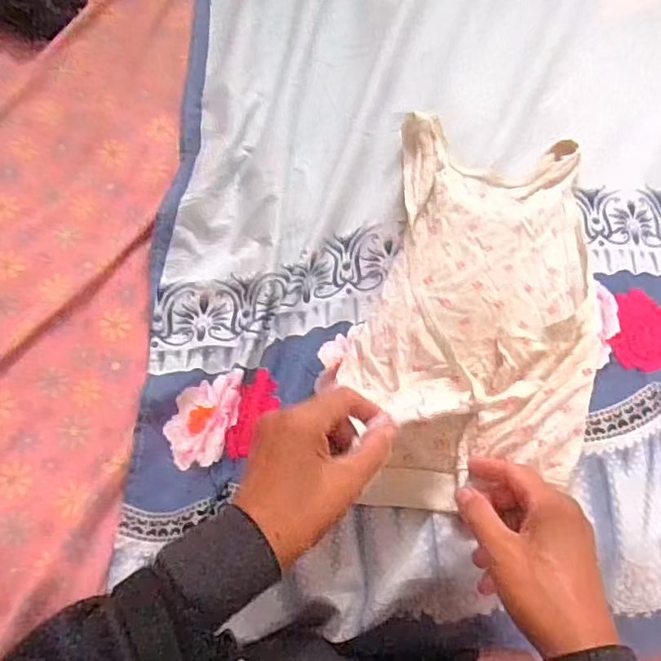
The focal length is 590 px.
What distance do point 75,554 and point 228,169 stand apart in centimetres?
36.4

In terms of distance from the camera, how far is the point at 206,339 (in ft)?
1.721

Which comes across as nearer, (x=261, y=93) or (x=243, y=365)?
(x=243, y=365)

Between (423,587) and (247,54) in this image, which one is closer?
(423,587)

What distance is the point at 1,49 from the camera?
0.595 meters

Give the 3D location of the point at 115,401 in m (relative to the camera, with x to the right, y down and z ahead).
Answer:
(-0.184, 0.060, 0.502)

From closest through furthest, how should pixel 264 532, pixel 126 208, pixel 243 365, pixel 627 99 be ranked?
pixel 264 532 → pixel 243 365 → pixel 126 208 → pixel 627 99

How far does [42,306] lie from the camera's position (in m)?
0.514

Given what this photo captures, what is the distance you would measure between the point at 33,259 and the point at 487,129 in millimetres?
441

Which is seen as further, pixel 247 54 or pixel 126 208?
pixel 247 54

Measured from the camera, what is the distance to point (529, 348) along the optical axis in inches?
18.79

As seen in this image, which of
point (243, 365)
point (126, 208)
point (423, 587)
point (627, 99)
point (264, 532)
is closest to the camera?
point (264, 532)

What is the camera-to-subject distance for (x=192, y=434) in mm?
497

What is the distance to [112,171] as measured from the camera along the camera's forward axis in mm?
573

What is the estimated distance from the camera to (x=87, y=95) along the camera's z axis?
1.943ft

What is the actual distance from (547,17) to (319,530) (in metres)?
0.611

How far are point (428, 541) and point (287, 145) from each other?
39.6 centimetres

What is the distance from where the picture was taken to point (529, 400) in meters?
0.462

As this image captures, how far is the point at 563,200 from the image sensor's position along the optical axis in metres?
0.535

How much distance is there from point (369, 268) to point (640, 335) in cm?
24.3

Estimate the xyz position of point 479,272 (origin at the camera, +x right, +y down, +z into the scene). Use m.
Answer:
(0.129, -0.051, 0.511)

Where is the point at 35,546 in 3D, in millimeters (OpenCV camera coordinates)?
(-226, 165, 451)

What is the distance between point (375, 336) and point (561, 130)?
28.7 centimetres
